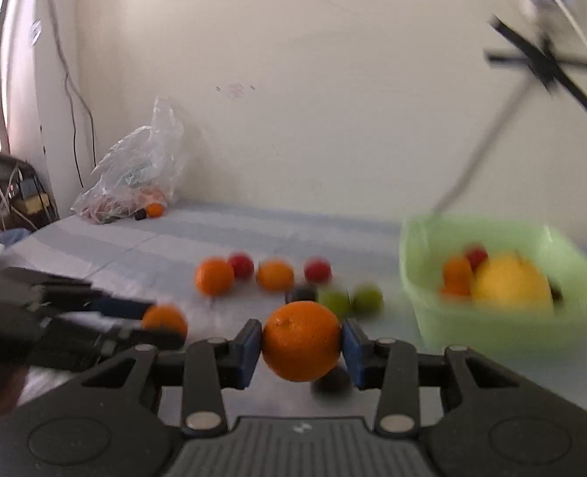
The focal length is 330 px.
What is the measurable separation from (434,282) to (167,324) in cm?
23.9

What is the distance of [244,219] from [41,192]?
63.0cm

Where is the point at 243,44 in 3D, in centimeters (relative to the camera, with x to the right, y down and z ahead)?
(-8.7, -33.2, 48.8)

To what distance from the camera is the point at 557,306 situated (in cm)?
20.3

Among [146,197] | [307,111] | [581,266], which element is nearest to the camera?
[581,266]

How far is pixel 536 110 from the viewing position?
0.326 m

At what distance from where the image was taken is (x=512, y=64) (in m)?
0.316

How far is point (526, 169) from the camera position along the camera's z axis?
0.364m

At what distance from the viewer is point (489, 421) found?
4.8cm

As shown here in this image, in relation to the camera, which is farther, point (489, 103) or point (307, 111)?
point (307, 111)

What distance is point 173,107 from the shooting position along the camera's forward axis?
606mm

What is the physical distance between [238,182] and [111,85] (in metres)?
0.458

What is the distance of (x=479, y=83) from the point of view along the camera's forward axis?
35.3 cm

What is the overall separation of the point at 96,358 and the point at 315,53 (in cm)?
47.6

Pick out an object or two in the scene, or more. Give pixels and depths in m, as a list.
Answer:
- orange (301, 341): 0.121 m
- green tub (505, 327): 0.162 m

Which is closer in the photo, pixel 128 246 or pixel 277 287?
pixel 277 287

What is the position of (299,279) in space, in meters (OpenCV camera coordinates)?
(0.006, 0.041, 0.326)

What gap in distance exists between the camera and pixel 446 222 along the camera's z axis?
12.08 inches
